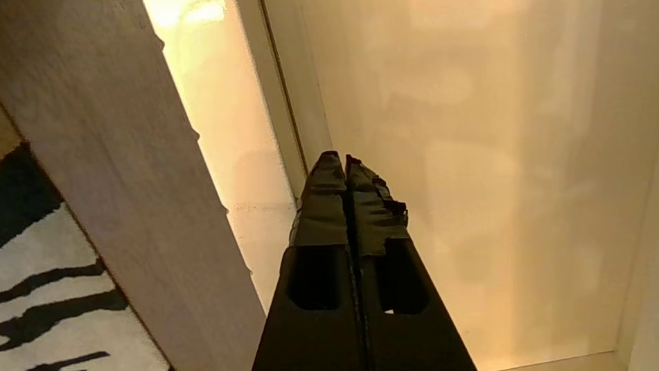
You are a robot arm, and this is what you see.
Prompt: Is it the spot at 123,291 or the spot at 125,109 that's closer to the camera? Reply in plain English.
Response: For the spot at 123,291 versus the spot at 125,109, closer to the camera is the spot at 125,109.

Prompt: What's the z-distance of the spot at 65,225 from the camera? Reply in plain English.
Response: Along the camera's viewing axis, the spot at 65,225 is 58.6 centimetres out.

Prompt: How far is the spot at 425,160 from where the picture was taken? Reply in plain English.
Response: The spot at 425,160 appears at a camera distance of 22.1 centimetres.

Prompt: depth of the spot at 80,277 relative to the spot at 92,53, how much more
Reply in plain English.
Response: Depth-wise, the spot at 80,277 exceeds the spot at 92,53 by 14.5 centimetres.

